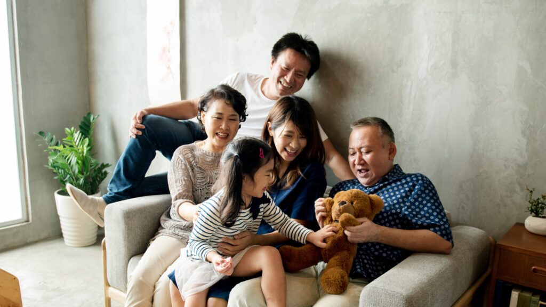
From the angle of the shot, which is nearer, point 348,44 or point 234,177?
point 234,177

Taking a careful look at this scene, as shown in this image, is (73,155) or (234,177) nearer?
(234,177)

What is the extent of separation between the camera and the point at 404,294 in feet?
4.52

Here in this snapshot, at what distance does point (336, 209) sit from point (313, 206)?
306 mm

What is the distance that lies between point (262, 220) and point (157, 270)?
1.74 ft

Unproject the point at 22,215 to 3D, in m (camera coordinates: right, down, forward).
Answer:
(-2.07, 0.51, 3.68)

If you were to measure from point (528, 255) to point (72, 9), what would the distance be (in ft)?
12.3

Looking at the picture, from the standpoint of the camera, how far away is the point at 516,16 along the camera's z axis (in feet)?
6.25

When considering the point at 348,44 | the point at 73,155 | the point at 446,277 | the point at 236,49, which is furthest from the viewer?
the point at 73,155

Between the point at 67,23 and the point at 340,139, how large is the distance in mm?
2652

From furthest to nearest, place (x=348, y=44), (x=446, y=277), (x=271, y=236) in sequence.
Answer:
(x=348, y=44), (x=271, y=236), (x=446, y=277)

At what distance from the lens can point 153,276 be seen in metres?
2.00

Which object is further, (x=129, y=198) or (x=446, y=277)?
(x=129, y=198)

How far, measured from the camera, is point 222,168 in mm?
1730

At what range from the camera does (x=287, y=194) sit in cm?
204

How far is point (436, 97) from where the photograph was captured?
2143 millimetres

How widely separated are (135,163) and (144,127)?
216 mm

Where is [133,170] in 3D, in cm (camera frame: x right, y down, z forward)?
(-81, 10, 258)

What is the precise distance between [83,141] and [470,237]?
114 inches

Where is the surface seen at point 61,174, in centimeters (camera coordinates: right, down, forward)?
(-169, 16, 356)

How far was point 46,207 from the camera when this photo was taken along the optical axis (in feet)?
12.4

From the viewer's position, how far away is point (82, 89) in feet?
12.9

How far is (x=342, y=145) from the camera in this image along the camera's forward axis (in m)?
2.50
